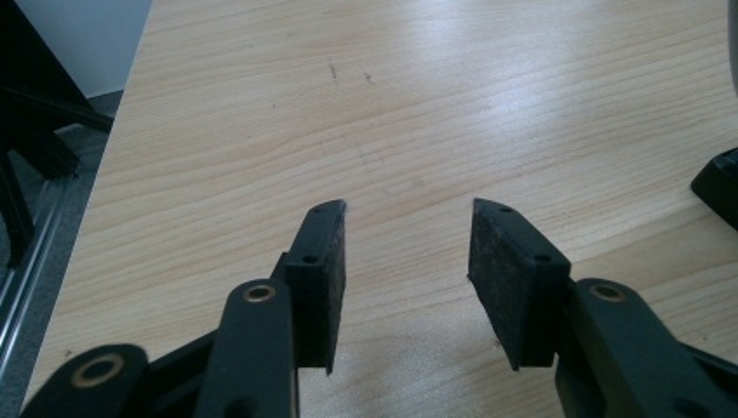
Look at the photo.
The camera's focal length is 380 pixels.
(1) Figure out whether pixel [242, 276] or pixel [610, 67] is nearer the camera. Tell me briefly.
Solution: Pixel [242, 276] is nearer.
(2) Figure out whether pixel [432, 63] or pixel [308, 26] is nearer the camera. Tell me briefly.
Solution: Pixel [432, 63] is nearer.
(3) Figure out whether pixel [425, 222] or pixel [89, 51] is nearer the camera. Tell me briefly.
Solution: Pixel [425, 222] is nearer.
(4) How far away does pixel [103, 46] sit from the point where this was shot? Tell me briefly.
Solution: The depth is 1247 millimeters.
(5) If you measured straight from pixel [425, 222] to pixel [308, 26] with a ruler, what would you get? Tell me briefly.
Solution: Just about 224 millimeters.
